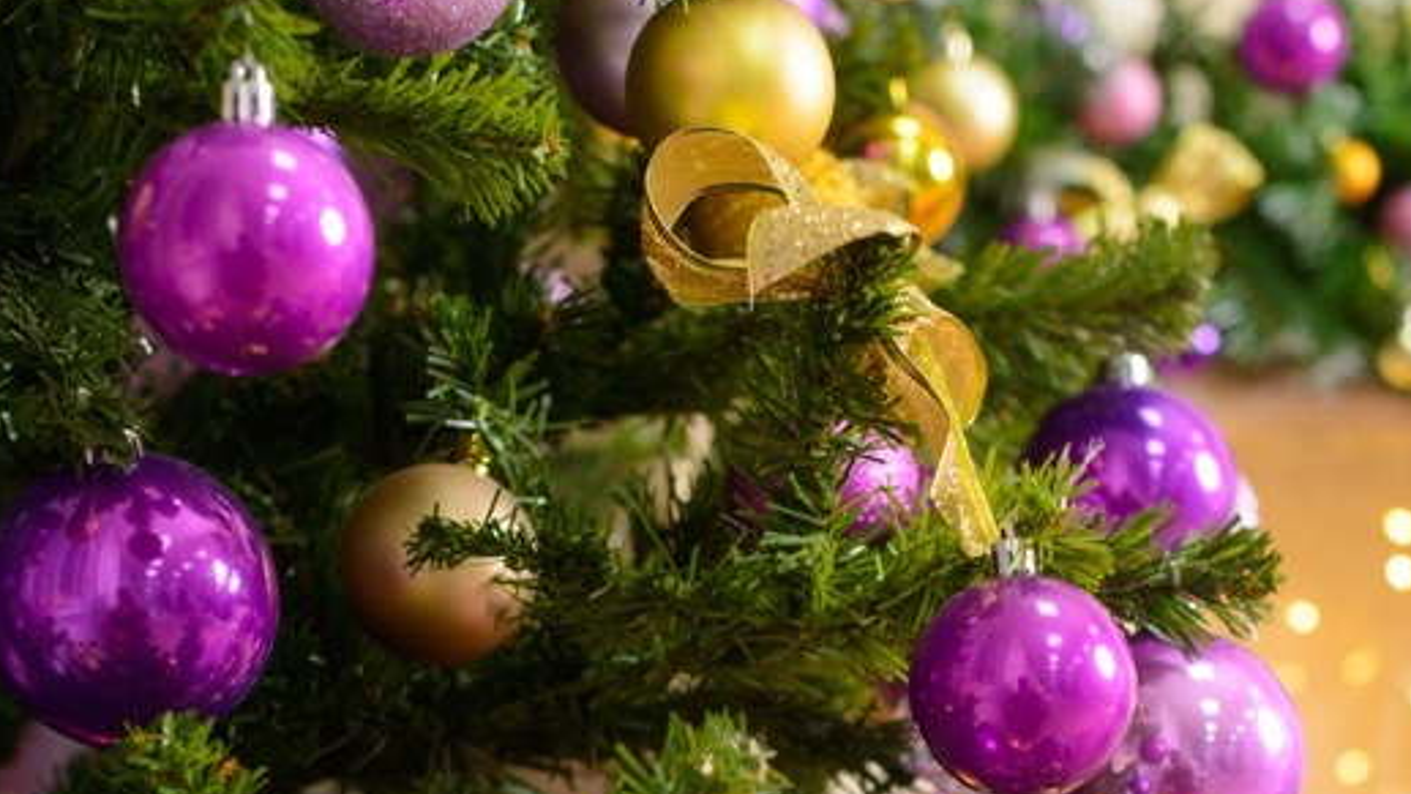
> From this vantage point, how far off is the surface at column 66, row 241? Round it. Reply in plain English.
I'd estimate 86 cm.
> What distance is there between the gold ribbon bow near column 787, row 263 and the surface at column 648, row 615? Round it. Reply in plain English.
10 cm or so.
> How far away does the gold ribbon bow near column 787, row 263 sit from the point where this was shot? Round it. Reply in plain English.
80 cm.
